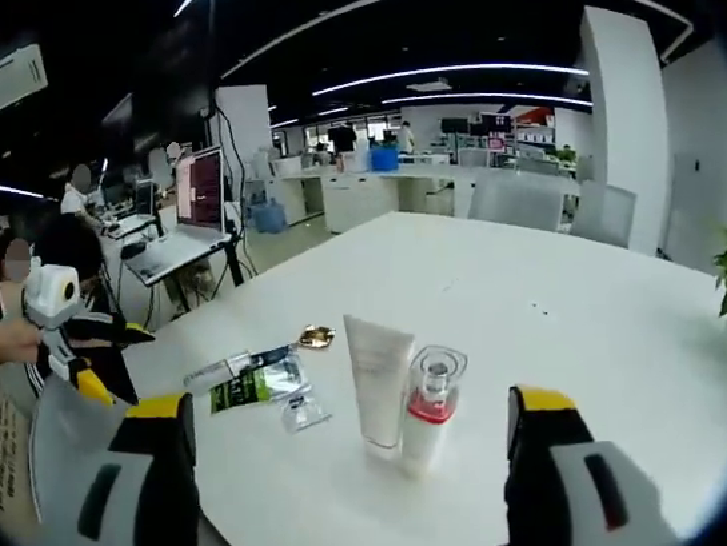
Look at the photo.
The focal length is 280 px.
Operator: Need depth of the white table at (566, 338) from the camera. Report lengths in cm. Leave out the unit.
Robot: 40.2
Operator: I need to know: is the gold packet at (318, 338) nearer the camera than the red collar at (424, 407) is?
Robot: Nope
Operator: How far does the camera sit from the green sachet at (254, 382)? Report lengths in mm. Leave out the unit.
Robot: 387
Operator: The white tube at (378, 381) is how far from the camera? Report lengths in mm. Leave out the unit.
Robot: 220
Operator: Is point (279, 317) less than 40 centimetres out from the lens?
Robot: Nope
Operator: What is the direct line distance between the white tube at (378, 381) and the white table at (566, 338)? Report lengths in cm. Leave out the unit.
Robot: 40.0
